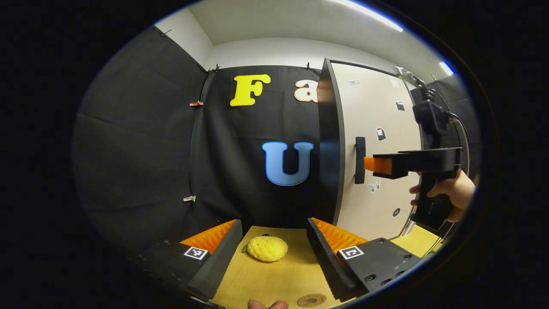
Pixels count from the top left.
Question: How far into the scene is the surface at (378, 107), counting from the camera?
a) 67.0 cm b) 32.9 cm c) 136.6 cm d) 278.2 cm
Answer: b

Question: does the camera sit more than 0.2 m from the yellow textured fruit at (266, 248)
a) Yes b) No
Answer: a

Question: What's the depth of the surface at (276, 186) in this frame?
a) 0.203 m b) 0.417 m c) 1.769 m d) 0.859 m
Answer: d

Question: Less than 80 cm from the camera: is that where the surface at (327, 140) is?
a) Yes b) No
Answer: a

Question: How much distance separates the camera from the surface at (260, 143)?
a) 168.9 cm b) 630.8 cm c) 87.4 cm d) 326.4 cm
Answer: c

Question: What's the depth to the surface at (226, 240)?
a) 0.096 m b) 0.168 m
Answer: a

